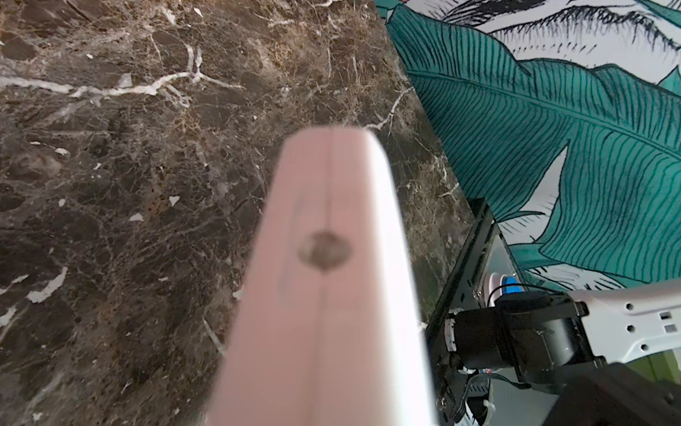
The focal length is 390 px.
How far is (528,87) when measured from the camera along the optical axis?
2.009 ft

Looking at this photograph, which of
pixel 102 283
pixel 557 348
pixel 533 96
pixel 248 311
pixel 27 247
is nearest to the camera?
pixel 248 311

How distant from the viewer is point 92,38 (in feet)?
0.83

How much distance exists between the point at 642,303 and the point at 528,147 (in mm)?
338

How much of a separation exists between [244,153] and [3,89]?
15.8 cm

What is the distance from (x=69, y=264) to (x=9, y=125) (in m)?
0.08

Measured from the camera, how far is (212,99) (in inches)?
12.46

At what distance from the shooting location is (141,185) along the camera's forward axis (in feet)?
0.84

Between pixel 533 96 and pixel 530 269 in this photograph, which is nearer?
pixel 533 96

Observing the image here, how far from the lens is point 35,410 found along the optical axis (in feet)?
0.64

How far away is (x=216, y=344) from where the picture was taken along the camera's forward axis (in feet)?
0.89

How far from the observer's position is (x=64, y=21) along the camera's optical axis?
0.24m

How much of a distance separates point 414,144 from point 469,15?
0.23 metres

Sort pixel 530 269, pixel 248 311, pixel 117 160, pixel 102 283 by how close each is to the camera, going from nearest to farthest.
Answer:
pixel 248 311 → pixel 102 283 → pixel 117 160 → pixel 530 269

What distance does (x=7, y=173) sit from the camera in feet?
0.67

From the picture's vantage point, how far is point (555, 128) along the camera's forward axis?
61.9 centimetres

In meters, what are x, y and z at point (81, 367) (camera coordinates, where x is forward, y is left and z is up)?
(0.211, 0.136, -0.075)

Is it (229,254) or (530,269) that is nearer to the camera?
(229,254)

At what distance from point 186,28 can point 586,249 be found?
0.69 meters

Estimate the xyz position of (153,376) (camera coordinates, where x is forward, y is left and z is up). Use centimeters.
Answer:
(23.6, 11.0, -8.8)

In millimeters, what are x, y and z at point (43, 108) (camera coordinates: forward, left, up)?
(223, 173, 57)

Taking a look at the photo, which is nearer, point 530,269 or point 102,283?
point 102,283

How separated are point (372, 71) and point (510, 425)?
19.35 inches
